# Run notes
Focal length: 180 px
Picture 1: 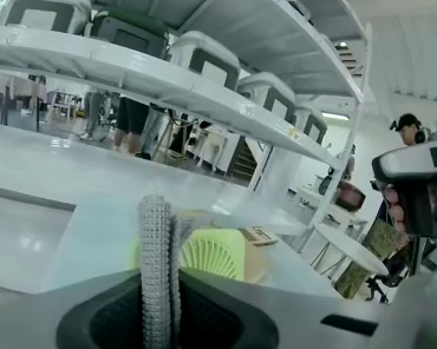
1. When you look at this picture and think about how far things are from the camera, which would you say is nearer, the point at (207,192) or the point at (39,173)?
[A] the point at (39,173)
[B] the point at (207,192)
A
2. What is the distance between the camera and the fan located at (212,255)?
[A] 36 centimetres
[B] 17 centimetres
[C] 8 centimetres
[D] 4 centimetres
B
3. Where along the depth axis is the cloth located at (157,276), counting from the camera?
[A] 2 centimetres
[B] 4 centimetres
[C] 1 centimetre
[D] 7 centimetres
D
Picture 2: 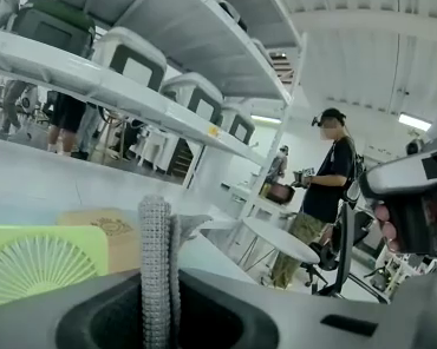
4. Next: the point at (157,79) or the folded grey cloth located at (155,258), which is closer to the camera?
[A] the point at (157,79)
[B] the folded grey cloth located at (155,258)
B
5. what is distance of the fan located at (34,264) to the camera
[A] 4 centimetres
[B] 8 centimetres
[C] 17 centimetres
B
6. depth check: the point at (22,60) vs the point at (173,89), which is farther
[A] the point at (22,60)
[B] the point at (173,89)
B
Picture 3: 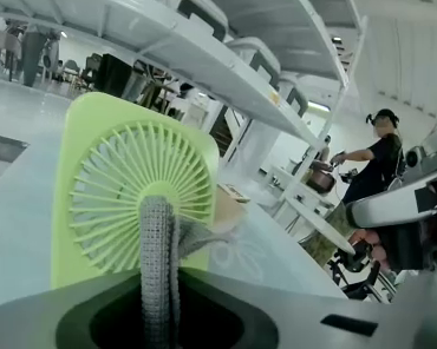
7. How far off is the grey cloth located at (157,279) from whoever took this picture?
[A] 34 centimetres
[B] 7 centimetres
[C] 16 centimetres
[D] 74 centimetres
B
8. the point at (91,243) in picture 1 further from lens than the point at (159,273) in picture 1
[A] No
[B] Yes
B
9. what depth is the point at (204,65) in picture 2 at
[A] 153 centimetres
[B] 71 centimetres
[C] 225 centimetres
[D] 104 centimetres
D
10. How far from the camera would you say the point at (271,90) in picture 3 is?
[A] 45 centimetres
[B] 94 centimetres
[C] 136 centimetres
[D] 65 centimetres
D
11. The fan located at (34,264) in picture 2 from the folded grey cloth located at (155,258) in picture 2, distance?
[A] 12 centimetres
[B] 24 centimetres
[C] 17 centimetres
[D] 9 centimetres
A
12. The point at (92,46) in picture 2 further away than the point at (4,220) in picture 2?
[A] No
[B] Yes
B
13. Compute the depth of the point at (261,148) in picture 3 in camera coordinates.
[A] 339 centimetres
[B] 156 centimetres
B
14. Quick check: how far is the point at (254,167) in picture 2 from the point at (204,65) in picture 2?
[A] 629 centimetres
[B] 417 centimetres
B
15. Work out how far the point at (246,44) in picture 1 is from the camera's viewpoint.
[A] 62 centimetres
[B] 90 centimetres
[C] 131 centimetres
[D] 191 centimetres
B
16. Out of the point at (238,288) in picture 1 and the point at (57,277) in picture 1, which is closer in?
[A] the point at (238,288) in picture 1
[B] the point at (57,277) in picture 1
A
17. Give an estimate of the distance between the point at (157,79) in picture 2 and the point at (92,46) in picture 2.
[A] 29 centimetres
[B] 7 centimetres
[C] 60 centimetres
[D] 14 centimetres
A
